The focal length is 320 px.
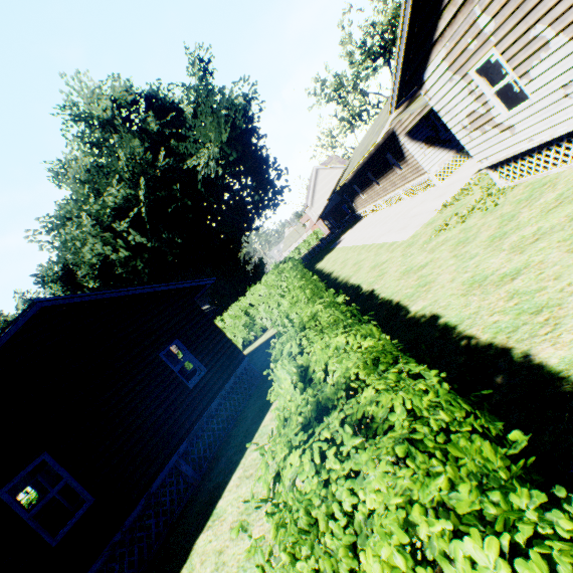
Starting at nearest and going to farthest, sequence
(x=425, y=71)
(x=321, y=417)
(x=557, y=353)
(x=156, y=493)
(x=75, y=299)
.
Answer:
(x=321, y=417) < (x=557, y=353) < (x=156, y=493) < (x=75, y=299) < (x=425, y=71)

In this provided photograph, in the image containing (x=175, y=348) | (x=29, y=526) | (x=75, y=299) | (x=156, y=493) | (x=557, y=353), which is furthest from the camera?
(x=175, y=348)

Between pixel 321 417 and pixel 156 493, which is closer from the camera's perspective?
pixel 321 417

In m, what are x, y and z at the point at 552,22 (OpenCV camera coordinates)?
(5.11, -5.08, 6.46)

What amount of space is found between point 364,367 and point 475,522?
4.55ft

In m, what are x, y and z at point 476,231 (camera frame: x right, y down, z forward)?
(5.50, -1.58, 9.51)

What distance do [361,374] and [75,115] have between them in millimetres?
40603

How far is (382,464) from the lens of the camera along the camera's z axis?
1748mm

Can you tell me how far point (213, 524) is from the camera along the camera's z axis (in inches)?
265

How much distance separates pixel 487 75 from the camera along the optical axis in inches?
416

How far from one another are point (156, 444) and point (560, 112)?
1307 cm

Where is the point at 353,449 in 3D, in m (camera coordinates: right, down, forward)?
(0.39, 0.95, 1.86)

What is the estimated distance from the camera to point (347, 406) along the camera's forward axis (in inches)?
100

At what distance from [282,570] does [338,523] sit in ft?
1.18

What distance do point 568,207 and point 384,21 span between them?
39.5 m

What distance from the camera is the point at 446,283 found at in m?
8.13

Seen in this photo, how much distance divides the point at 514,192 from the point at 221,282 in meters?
29.0

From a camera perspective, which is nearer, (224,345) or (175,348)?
(224,345)

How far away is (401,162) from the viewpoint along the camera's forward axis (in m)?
20.9

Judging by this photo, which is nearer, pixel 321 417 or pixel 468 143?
pixel 321 417

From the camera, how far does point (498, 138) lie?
956 cm

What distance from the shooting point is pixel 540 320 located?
4882mm

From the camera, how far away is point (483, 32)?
7.69 metres
